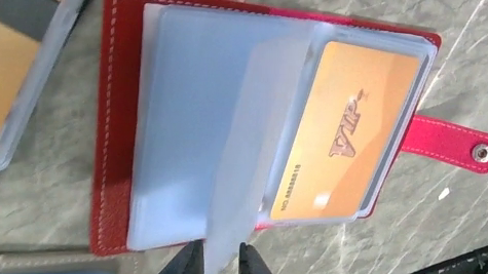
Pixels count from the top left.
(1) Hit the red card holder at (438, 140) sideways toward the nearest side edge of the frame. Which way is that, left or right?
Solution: right
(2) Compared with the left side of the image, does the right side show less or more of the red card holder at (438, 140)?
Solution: more
